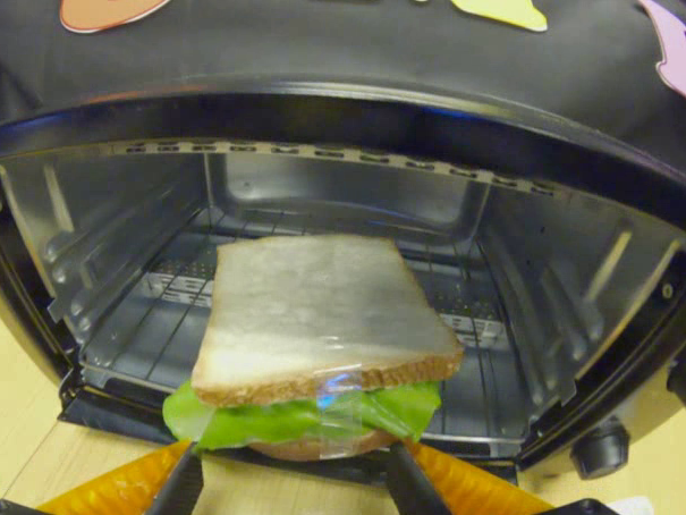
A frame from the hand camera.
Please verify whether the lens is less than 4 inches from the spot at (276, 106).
yep
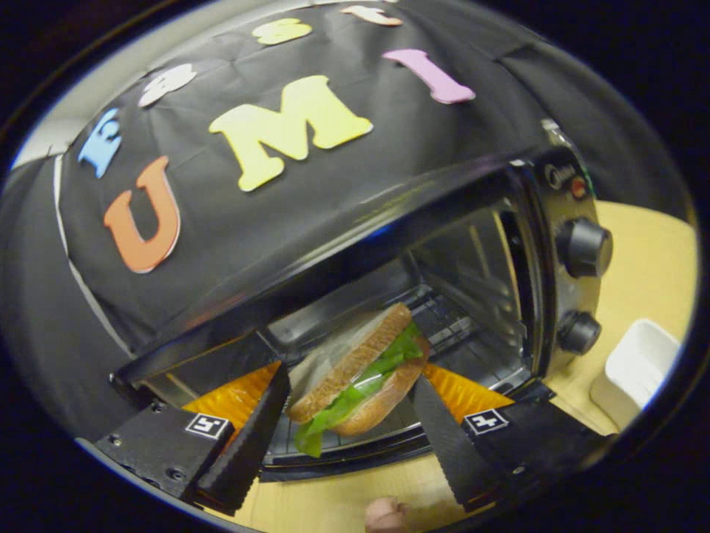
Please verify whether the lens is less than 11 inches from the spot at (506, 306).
yep
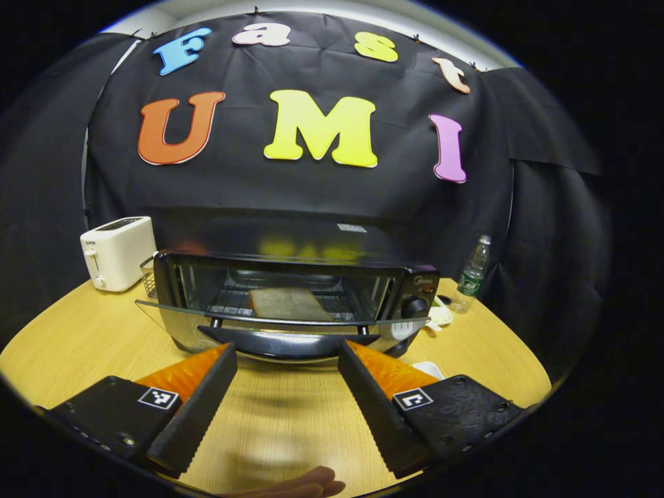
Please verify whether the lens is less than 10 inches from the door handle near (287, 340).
yep
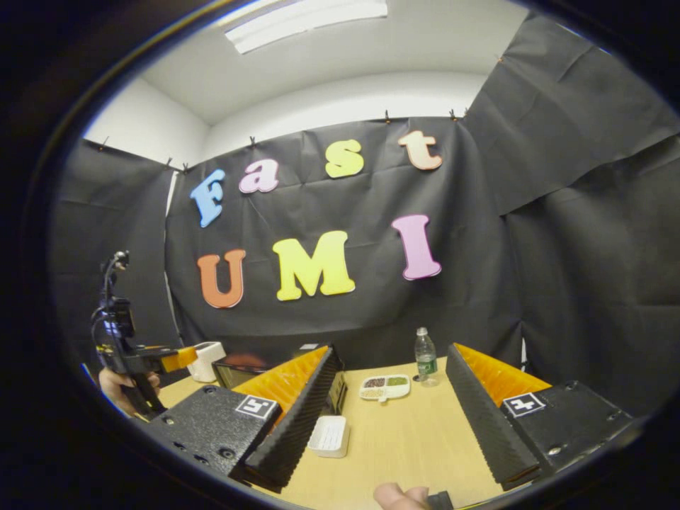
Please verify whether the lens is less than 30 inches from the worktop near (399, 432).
yep
